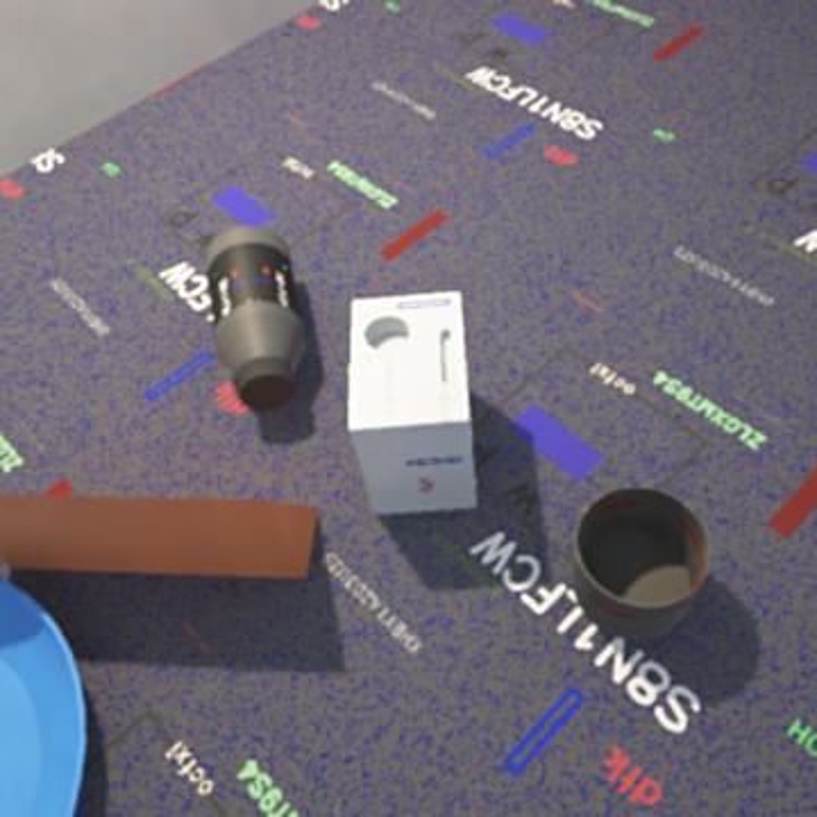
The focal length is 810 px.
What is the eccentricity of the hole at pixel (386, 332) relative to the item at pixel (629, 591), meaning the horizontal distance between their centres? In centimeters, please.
14.5
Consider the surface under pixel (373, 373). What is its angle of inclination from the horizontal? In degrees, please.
0
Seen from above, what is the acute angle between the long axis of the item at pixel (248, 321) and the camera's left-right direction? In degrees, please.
78
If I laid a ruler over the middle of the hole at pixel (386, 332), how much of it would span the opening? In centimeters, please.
2.2
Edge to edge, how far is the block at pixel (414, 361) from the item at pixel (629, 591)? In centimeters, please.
5.5
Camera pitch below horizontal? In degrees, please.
54
